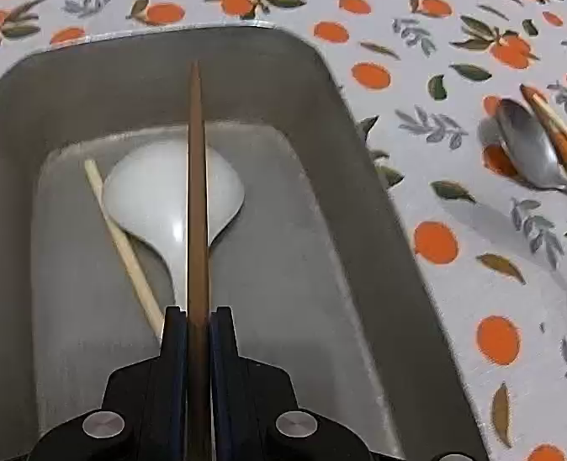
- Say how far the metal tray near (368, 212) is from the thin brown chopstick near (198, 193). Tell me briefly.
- Around 58 millimeters.
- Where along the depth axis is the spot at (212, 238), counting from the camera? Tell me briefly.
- That's 181 millimeters.
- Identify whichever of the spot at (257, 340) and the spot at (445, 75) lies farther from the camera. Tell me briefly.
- The more distant is the spot at (445, 75).
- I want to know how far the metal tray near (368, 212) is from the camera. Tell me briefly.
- Around 168 millimeters.
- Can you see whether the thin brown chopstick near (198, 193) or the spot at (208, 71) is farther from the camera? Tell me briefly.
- The spot at (208, 71) is the more distant one.
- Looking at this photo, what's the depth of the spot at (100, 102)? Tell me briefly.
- I'd say 197 millimeters.
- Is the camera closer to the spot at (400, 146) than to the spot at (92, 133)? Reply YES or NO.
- NO
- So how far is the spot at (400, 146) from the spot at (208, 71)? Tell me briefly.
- About 98 millimeters.
